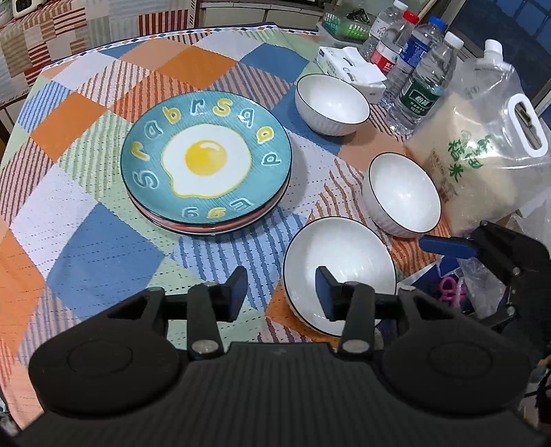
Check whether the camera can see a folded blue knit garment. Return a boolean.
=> False
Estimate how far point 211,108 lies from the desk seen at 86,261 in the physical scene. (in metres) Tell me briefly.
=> ~0.254 m
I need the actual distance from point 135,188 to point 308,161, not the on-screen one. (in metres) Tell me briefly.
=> Best guess: 0.231 m.
